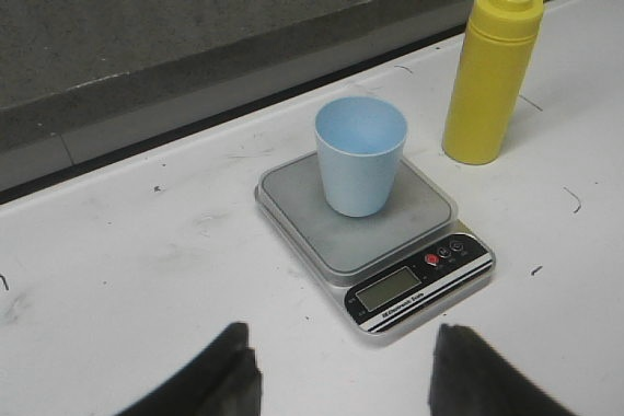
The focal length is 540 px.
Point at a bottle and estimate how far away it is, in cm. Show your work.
Location: (501, 26)
Edges: (458, 68), (519, 86)
Apparent size = sqrt((519 - 458)^2 + (86 - 68)^2) = 64 px
Actual size: about 6.0 cm
Depth = focal length * actual size / apparent size = 540 * 6.0 / 64 = 50.6 cm
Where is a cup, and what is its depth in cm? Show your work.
Location: (361, 130)
Edges: (361, 96), (361, 216)
Apparent size = 216 - 96 = 120 px
Actual size: about 10.0 cm
Depth = focal length * actual size / apparent size = 540 * 10.0 / 120 = 45.0 cm
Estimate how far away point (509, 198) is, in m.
0.550
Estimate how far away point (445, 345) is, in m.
0.117
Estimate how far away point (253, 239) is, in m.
0.502
